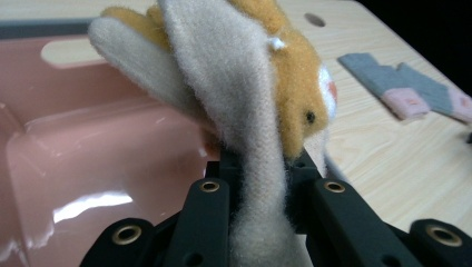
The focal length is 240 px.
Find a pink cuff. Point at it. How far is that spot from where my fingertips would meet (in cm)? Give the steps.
Where the fingertips would meet: pixel (256, 149), depth: about 11.4 cm
Pink cuff: pixel (402, 99), depth: about 38.7 cm
Forward = object depth - fingertip depth = 38.7 - 11.4 = 27.3 cm
Right of the fingertips: about 25.9 cm
Down from the fingertips: about -6.3 cm
Straight-line distance = sqrt(forward^2 + right^2 + down^2) = sqrt(27.3^2 + 25.9^2 + (-6.3)^2) = 38.2 cm
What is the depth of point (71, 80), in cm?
19.3
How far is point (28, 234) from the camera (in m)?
0.166
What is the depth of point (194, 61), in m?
0.091
